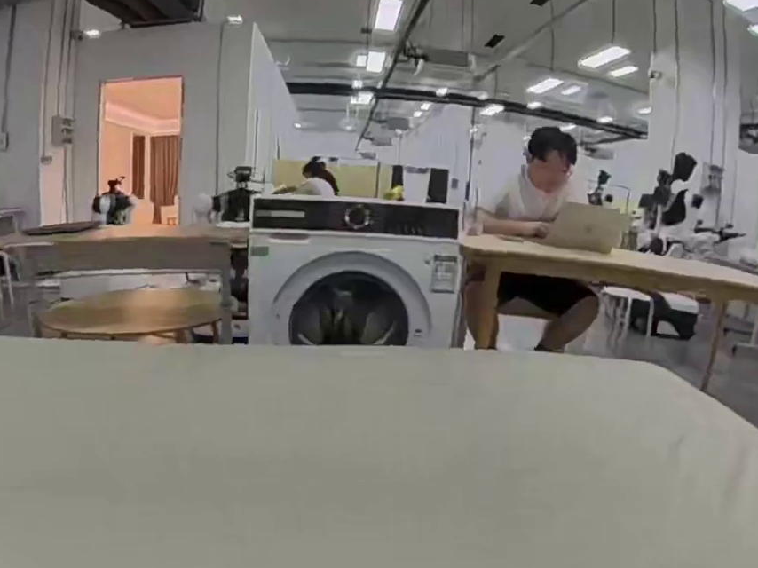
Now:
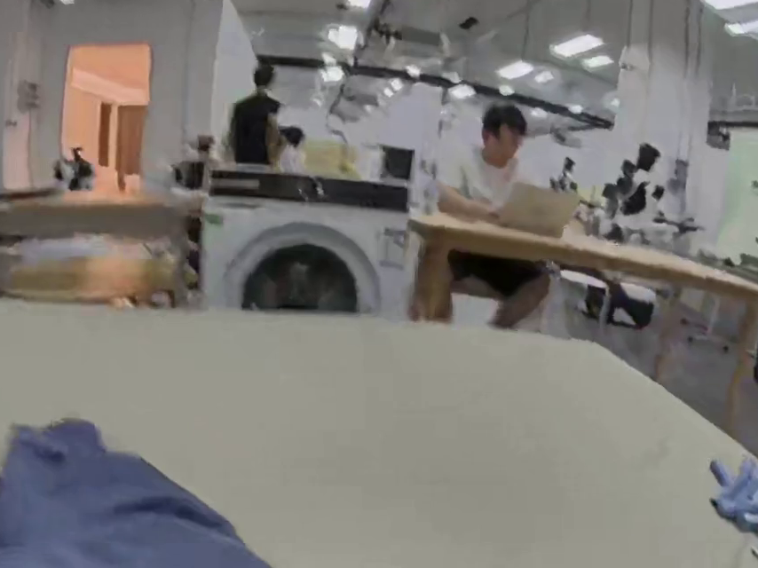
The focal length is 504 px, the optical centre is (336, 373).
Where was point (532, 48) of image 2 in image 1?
[560, 62]
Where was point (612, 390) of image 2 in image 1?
[681, 416]
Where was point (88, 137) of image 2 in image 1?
[123, 169]
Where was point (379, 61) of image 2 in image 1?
[407, 83]
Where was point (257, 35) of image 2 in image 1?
[286, 63]
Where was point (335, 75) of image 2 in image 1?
[364, 99]
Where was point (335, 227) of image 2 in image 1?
[383, 255]
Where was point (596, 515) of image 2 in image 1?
[684, 555]
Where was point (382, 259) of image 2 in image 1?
[431, 285]
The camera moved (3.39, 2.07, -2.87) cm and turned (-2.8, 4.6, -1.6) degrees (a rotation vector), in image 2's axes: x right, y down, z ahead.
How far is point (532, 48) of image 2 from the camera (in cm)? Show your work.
Match in image 1: (560, 62)
Lens distortion: too large to triangulate
Estimated depth ≈ 691.1 cm
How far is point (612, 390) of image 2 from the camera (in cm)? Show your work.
Match in image 1: (681, 416)
Lens distortion: too large to triangulate
Estimated depth ≈ 76.4 cm
